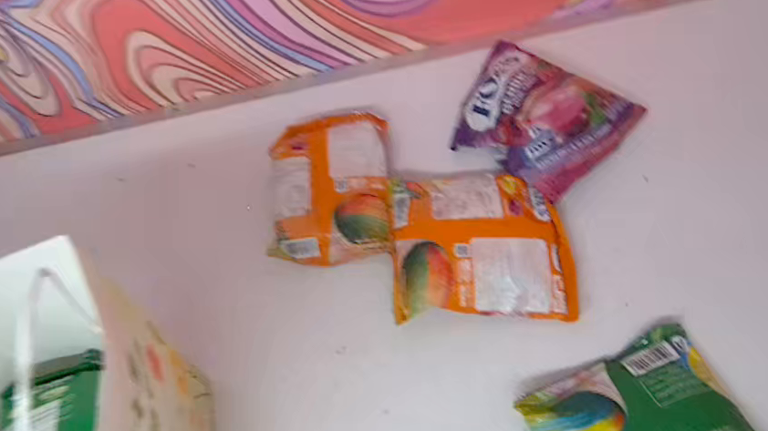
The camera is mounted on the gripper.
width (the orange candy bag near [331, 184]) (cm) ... 11.2
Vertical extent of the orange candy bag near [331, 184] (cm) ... 5.0
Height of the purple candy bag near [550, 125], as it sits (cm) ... 4.5
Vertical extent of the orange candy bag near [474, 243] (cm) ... 4.3
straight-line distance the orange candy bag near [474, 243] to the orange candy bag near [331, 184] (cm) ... 14.4
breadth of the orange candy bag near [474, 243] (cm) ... 14.3
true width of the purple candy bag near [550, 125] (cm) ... 13.4
